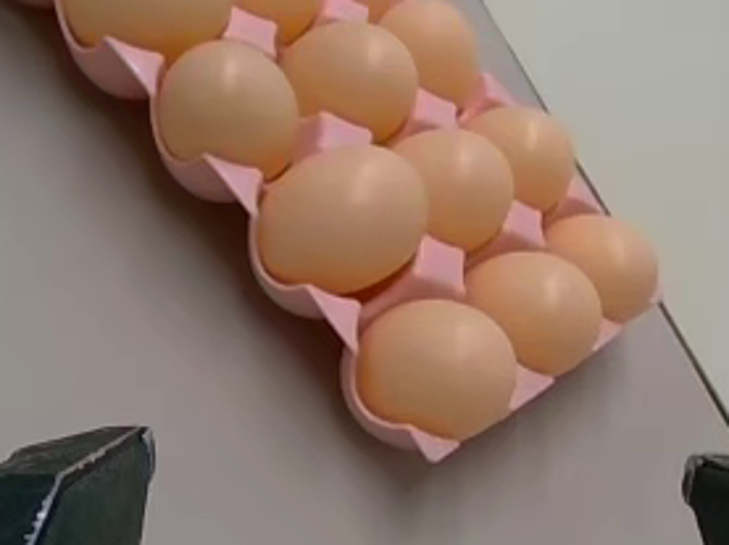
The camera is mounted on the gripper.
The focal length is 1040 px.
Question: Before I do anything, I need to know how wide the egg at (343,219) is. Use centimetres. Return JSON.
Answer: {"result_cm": 4.5}

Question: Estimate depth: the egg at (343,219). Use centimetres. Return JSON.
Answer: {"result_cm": 26.9}

